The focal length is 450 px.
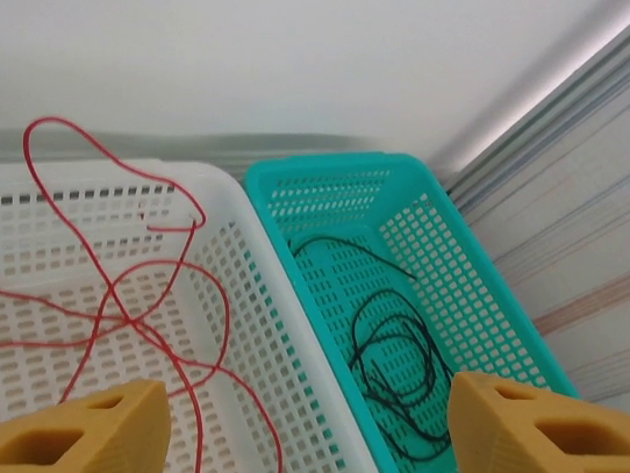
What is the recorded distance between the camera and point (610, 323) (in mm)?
633

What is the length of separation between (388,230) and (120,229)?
334mm

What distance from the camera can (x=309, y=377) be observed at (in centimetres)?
32.6

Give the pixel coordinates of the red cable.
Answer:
(121, 303)

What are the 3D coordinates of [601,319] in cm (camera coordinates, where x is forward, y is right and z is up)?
(64.1, 40.0, -11.5)

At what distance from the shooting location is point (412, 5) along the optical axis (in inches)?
16.79

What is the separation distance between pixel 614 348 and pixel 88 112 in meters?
0.71

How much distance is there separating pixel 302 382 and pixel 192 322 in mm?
123

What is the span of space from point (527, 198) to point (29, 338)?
2.182 feet

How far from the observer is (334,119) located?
1.779 feet

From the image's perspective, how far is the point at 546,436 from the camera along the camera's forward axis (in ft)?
0.23

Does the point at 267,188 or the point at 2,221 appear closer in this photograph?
the point at 2,221

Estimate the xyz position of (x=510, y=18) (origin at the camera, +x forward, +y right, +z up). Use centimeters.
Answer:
(51.4, 22.3, 24.8)

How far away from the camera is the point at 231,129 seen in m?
0.48

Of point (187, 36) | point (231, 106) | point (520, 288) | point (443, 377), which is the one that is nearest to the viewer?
point (187, 36)

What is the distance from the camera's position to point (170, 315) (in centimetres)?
39.2

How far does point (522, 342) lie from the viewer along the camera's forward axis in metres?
0.48

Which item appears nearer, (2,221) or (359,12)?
(2,221)

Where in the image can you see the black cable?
(399,360)
